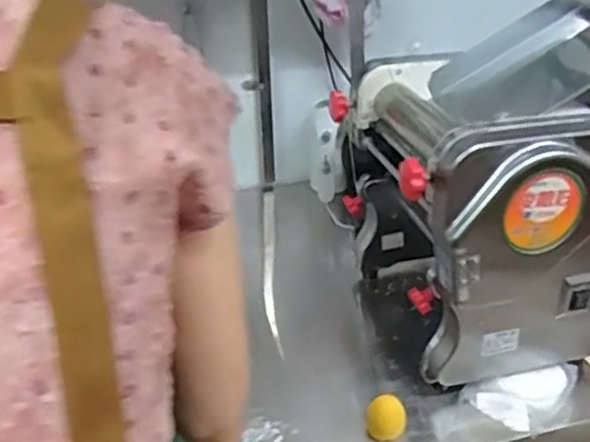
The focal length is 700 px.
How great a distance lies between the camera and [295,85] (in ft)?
4.461

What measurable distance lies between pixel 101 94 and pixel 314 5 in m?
0.818

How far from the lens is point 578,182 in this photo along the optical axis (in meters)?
0.748

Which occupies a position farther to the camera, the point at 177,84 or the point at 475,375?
the point at 475,375

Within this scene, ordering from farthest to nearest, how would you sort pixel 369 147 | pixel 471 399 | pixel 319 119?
pixel 319 119 → pixel 369 147 → pixel 471 399

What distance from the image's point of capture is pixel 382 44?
1289 millimetres

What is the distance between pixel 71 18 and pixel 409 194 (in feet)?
1.409

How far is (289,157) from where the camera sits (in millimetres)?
1483

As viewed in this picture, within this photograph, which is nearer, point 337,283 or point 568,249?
point 568,249

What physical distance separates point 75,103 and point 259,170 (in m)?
1.042

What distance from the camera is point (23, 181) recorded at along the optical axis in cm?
37.7

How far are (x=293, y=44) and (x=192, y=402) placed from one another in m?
0.850

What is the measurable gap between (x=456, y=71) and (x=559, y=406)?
18.49 inches

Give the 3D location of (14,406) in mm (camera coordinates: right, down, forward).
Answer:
(-146, 97, 371)

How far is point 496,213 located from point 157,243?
43.7 centimetres

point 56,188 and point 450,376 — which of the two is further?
point 450,376

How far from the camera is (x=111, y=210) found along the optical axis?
0.403 meters

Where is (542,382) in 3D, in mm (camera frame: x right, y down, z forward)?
(323, 211, 891)

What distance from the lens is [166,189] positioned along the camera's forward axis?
0.431 m

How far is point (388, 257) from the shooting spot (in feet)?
3.778

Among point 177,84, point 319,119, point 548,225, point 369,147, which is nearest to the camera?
point 177,84

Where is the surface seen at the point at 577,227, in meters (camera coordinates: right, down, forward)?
(0.320, 0.007, 0.778)

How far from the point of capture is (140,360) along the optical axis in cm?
42.2
